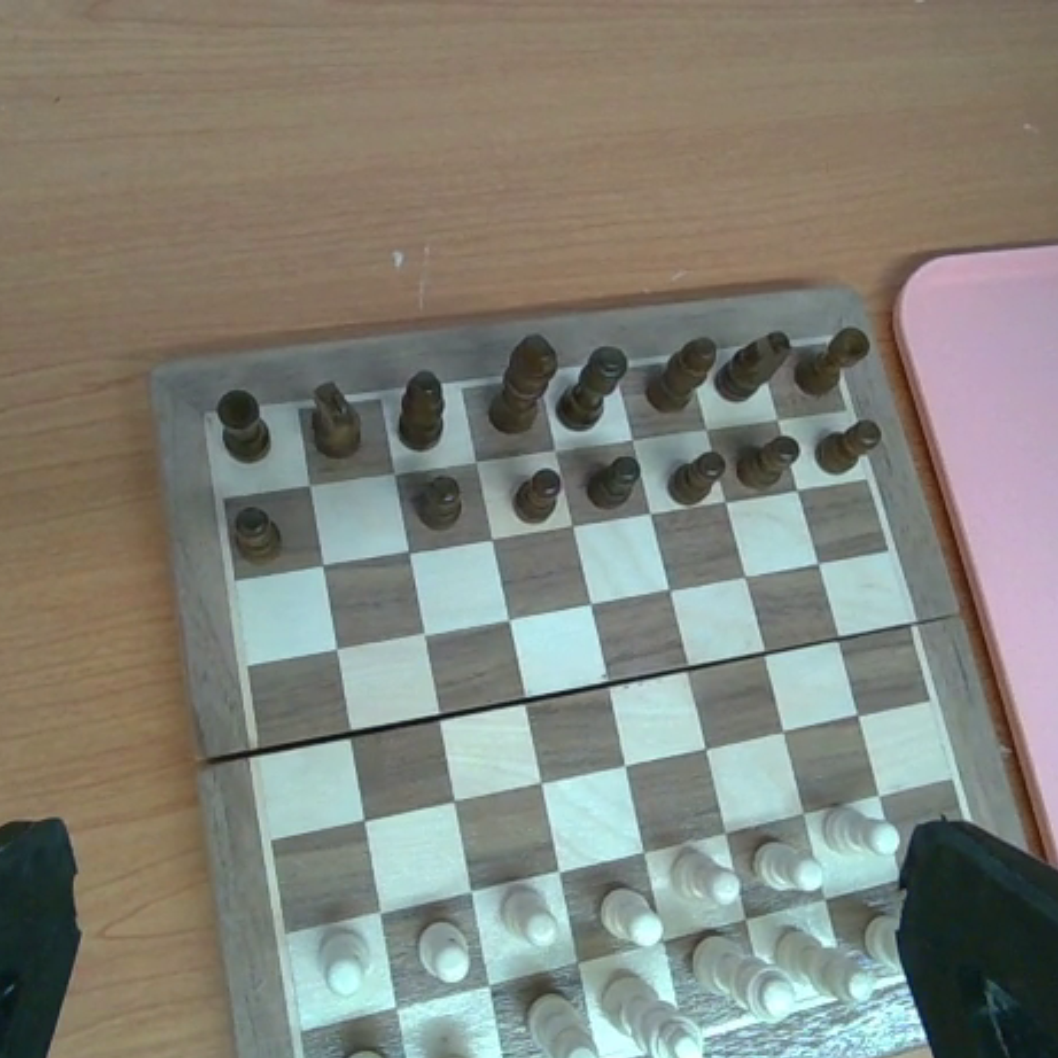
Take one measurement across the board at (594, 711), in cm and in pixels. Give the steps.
True span ≈ 28.4 cm
Edges: (207, 759), (972, 665)
Apparent span = sqrt((972 - 207)^2 + (759 - 665)^2) = 771 px
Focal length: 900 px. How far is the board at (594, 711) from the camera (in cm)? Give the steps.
Depth = focal length * true span / apparent span = 900 * 28.4 / 771 = 33.2 cm
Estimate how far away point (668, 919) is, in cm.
30.5
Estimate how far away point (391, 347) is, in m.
0.34
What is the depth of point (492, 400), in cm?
33.9
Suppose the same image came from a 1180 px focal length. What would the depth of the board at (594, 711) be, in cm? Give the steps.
Depth = focal length * true span / apparent span = 1180 * 28.4 / 771 = 43.5 cm
